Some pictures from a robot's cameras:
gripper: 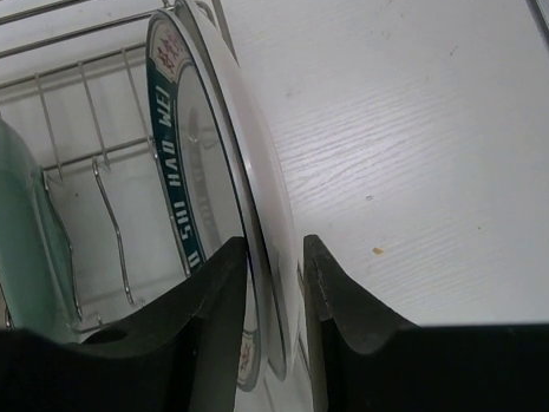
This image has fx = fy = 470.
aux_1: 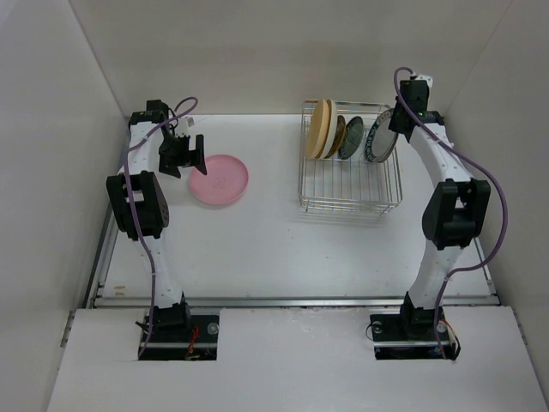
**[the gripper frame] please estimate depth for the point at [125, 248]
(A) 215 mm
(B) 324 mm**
(B)

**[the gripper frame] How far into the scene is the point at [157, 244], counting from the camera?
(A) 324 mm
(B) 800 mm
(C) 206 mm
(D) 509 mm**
(A)

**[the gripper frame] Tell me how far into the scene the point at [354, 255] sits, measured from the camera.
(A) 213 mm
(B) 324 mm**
(B)

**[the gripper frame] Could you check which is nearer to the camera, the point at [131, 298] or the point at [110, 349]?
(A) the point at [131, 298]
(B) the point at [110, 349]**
(B)

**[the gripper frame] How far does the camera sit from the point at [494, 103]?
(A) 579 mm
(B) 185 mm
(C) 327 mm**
(C)

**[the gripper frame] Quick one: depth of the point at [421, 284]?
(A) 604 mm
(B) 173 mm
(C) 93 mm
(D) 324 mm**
(D)

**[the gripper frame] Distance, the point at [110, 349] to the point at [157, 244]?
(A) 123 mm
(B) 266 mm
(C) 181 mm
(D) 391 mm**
(B)

